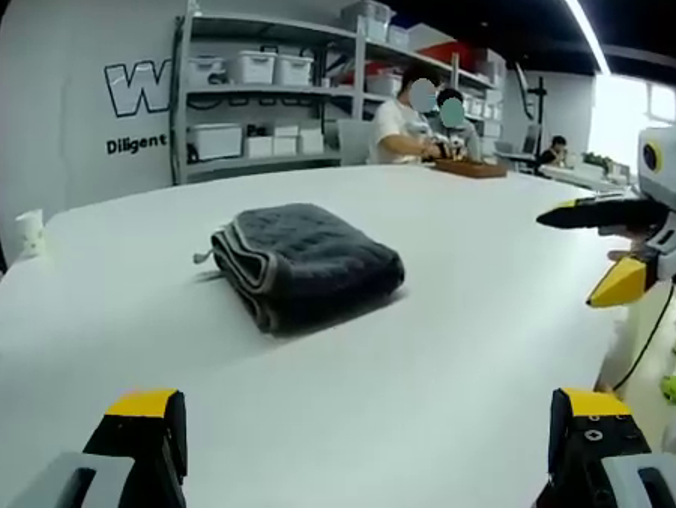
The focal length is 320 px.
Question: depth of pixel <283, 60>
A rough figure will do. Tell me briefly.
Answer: Its depth is about 2.1 m.

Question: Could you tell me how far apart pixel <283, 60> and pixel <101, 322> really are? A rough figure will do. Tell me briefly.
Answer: Around 2.4 m, point to point.

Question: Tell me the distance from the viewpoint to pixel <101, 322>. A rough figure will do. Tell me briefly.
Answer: 0.3 m, roughly.

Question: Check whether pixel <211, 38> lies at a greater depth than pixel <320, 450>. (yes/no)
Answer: Yes

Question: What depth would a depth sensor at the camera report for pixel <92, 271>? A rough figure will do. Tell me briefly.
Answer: About 0.4 m from the camera.

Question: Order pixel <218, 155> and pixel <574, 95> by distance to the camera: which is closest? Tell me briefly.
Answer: pixel <218, 155>

